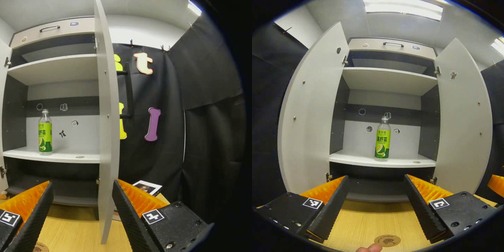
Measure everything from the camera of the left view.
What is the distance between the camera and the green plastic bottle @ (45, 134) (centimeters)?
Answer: In this image, the depth of the green plastic bottle @ (45, 134) is roughly 47.7 cm.
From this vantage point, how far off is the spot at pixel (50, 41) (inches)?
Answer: The spot at pixel (50, 41) has a depth from the camera of 16.6 in.
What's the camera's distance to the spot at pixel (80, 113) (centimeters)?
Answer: Measured from the camera, the spot at pixel (80, 113) is 68.8 cm away.
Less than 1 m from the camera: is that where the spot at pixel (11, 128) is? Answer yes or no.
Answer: Yes
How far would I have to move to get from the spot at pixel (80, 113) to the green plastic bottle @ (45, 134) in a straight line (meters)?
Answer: The actual distance between the spot at pixel (80, 113) and the green plastic bottle @ (45, 134) is close to 0.256 m.
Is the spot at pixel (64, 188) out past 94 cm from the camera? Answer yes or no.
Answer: No
